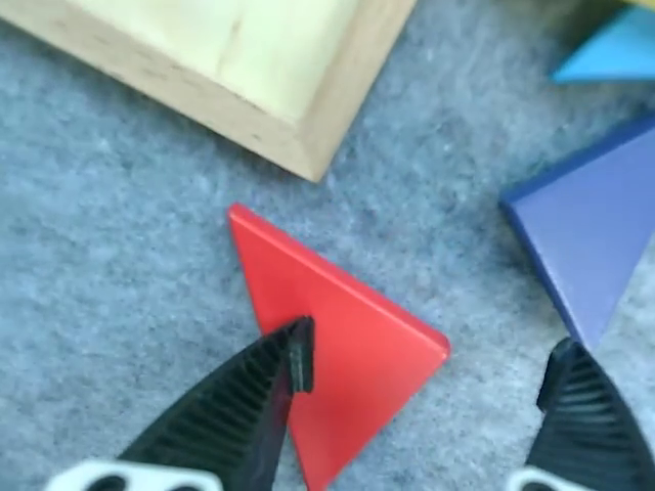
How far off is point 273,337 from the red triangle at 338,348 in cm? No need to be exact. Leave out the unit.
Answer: 2
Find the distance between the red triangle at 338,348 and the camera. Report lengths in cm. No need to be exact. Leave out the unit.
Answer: 12
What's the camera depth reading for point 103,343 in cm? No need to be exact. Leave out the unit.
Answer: 14
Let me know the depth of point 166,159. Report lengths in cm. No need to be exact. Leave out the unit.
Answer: 11
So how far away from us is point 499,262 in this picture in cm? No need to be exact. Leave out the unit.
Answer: 12
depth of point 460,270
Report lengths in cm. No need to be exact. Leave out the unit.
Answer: 12
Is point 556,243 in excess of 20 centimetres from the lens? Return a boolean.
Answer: False
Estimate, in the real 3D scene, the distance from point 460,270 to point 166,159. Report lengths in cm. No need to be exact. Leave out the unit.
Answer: 8
